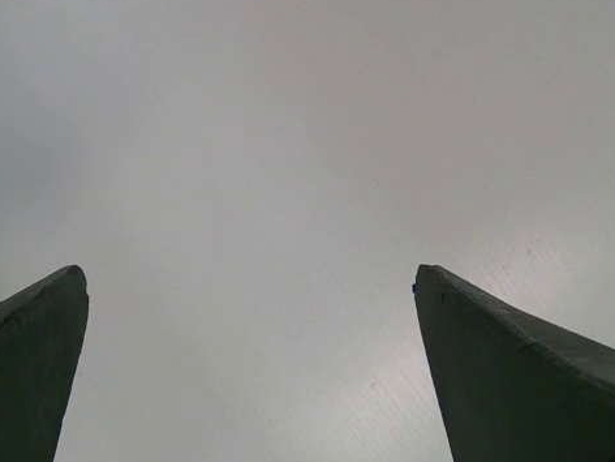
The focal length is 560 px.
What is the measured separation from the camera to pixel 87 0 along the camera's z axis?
0.311 meters

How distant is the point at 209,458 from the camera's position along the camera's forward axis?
0.316 m

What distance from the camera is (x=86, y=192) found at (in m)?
0.307

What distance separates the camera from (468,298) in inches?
4.70

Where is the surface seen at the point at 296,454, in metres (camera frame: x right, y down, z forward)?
(-0.007, 0.129, 0.328)

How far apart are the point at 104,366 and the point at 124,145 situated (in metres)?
0.124

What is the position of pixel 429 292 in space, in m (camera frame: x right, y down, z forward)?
(0.030, 0.015, 0.143)

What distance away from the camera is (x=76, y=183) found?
0.305 meters

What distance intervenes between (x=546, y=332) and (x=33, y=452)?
0.101 meters

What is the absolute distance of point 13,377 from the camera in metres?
0.101

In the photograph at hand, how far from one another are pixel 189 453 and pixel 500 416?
25.1 cm

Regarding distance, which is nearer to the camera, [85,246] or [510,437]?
[510,437]

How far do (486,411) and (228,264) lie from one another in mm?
230

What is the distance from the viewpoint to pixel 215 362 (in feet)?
1.048

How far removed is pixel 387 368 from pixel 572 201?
16.5cm

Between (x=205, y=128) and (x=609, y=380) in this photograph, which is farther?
(x=205, y=128)

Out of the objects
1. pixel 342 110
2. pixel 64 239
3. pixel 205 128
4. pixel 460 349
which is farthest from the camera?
pixel 342 110

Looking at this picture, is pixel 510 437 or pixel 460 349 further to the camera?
pixel 460 349

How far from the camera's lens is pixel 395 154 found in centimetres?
35.3

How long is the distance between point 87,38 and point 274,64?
110mm

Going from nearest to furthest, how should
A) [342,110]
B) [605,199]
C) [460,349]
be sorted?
[460,349]
[342,110]
[605,199]

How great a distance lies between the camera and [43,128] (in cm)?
30.2

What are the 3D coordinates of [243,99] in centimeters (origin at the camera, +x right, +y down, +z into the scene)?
(-3.9, -7.8, 33.1)
